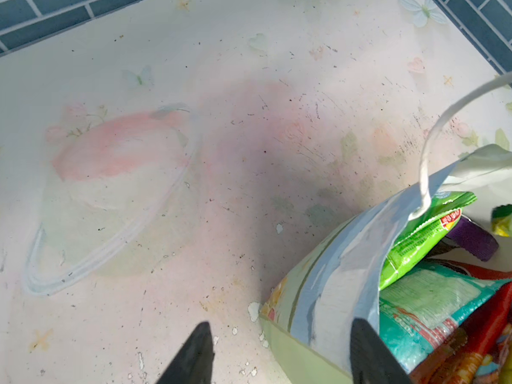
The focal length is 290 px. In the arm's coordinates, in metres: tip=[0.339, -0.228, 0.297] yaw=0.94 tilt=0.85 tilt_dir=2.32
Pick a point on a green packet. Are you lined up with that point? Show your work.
Green packet: pixel (426, 229)
Where the gripper would land, going straight down: (232, 289)
Error right in the image ≈ 0.144 m
Error up in the image ≈ 0.048 m
Image right, in the arm's axes = (cos(yaw), sin(yaw)) = (cos(0.94), sin(0.94)) = (0.590, 0.808)
Image up, in the arm's axes = (-sin(yaw), cos(yaw)) = (-0.808, 0.590)
Move = error right × image right + error up × image up = 0.144 × (0.590, 0.808) + 0.048 × (-0.808, 0.590) = (0.046, 0.145) m
New position = tip + move = (0.339, -0.228) + (0.046, 0.145) = (0.385, -0.083) m
Length of the move = √(0.046² + 0.145²) = 0.152 m
Lined up (within 0.02 m)? 0.152 ≥ 0.02, so no
